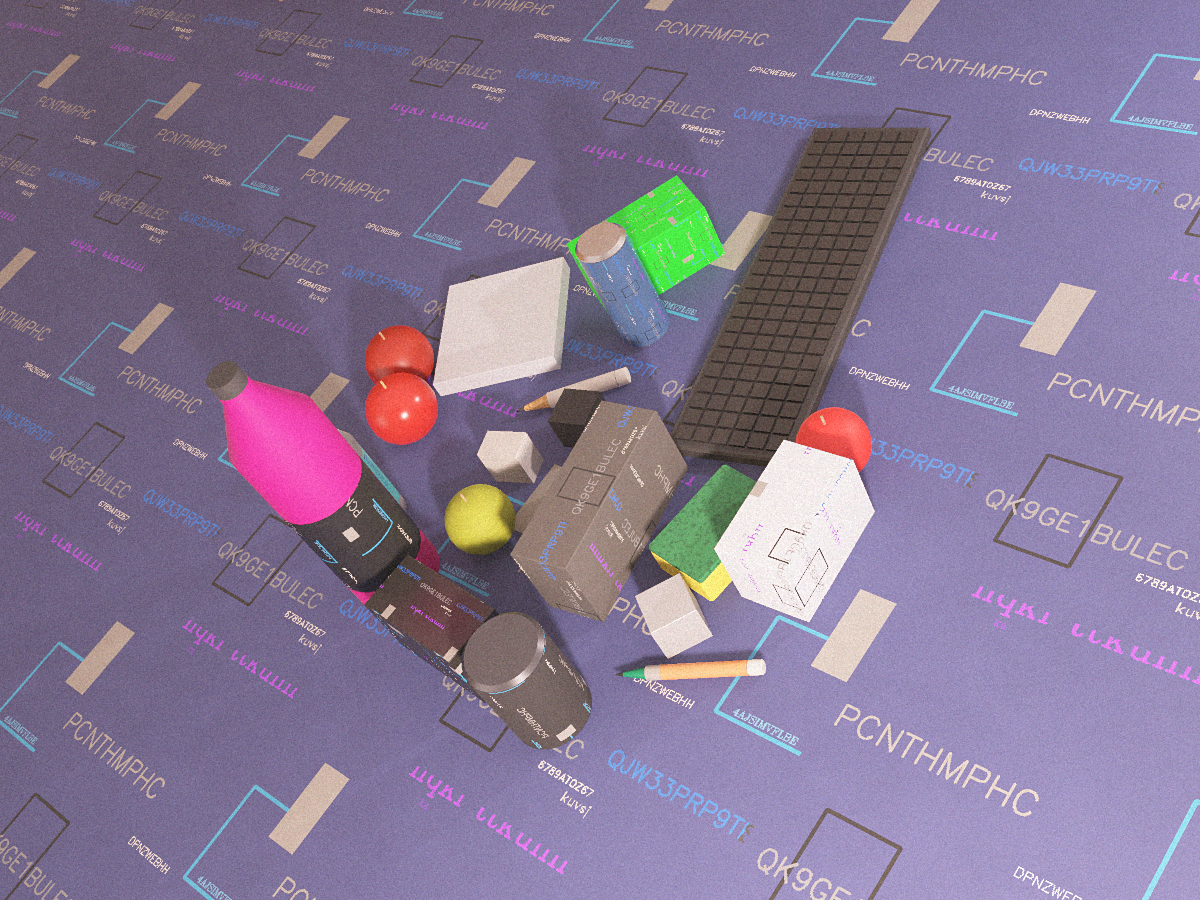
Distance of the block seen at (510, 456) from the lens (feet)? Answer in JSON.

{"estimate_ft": 4.6}

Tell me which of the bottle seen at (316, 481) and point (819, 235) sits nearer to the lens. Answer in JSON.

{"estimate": "bottle seen at (316, 481)"}

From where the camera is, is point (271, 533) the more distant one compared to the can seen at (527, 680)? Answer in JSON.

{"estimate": true}

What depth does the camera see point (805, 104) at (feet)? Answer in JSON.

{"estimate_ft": 5.3}

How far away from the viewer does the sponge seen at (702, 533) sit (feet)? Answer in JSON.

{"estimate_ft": 4.1}

